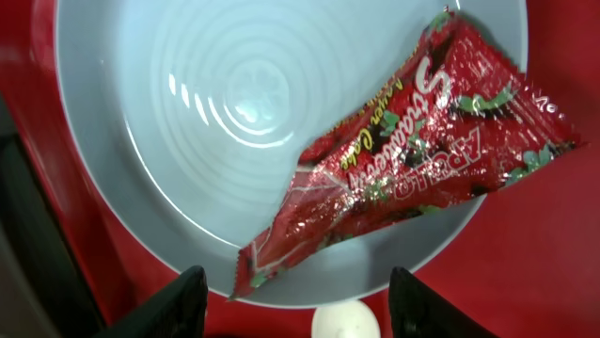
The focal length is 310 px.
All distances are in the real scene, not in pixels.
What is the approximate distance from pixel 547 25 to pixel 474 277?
98 millimetres

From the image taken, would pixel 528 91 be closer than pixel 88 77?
Yes

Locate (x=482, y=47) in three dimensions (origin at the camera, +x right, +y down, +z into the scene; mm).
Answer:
(52, -35, 87)

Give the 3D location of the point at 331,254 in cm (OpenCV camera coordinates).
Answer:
(1.4, 3.9, 14.0)

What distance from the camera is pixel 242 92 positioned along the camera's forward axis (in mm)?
132

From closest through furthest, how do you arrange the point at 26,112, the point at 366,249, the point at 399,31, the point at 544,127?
the point at 544,127 < the point at 399,31 < the point at 366,249 < the point at 26,112

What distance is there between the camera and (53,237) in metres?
0.184

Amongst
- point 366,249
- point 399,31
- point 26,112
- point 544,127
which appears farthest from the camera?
point 26,112

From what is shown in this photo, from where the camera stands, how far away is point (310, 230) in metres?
0.112

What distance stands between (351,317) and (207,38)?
14.1 centimetres

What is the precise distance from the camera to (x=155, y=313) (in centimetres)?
6.3

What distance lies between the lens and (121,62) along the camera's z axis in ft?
0.456

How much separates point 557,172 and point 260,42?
123 mm

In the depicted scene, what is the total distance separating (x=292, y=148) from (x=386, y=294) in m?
0.080

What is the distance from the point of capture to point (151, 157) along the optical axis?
0.154 metres

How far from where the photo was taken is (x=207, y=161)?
0.147 metres

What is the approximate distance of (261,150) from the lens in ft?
0.450

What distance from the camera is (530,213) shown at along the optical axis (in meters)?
0.117

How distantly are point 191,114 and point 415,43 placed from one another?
10.0cm

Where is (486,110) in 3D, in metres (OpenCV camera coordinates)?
(0.054, -0.017, 0.088)

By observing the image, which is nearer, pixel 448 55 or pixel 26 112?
pixel 448 55

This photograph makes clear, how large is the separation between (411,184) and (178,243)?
117mm

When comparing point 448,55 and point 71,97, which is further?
point 71,97
